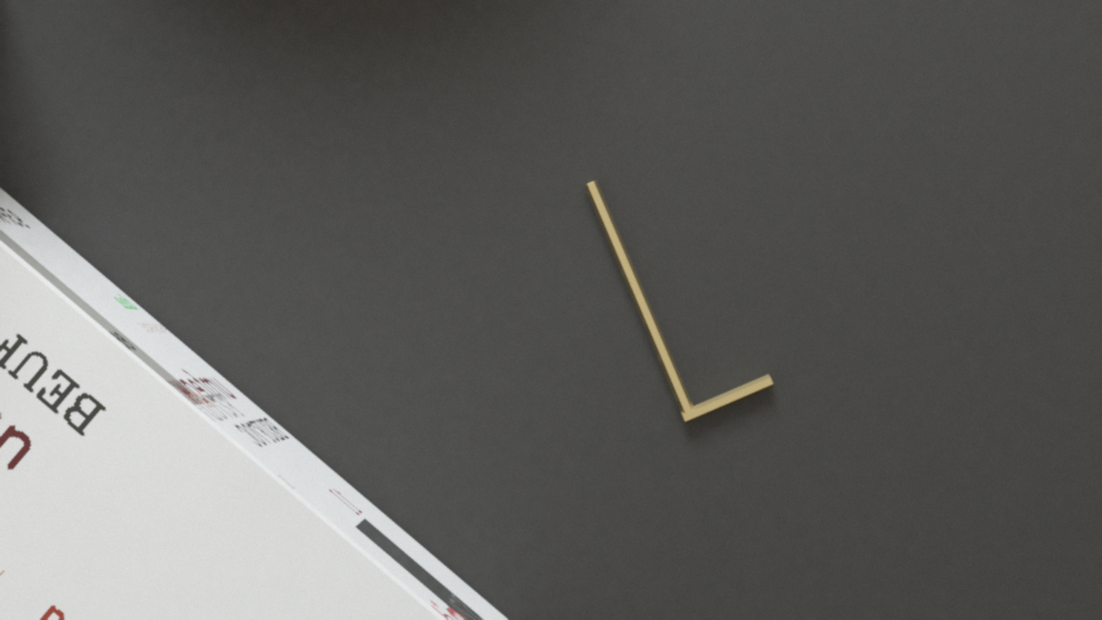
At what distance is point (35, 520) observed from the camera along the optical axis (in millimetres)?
426

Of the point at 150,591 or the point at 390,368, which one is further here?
the point at 390,368

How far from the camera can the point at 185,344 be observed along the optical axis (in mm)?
503

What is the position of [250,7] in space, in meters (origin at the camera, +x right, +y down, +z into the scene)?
(-0.079, -0.079, 0.504)

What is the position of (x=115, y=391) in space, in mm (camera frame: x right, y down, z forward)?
(-96, 18, 427)

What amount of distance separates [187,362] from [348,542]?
0.079 m

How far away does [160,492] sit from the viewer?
1.398ft

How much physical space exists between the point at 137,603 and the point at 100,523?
19 millimetres

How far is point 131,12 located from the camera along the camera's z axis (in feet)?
1.655

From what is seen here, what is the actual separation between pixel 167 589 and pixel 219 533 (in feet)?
0.055

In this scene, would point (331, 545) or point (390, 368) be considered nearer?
point (331, 545)

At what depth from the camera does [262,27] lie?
19.86 inches

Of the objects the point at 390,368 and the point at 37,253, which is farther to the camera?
the point at 390,368

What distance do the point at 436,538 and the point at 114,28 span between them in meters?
0.157

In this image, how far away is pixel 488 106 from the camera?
50.4 cm

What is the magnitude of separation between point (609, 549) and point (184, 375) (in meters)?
0.121

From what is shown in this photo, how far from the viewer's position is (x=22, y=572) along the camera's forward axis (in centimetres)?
42.6

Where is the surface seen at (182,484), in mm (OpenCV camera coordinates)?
(-81, 38, 426)

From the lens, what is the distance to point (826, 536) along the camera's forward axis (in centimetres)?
50.1

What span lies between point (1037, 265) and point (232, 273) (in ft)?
0.688

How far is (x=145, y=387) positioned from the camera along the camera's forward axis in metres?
0.427
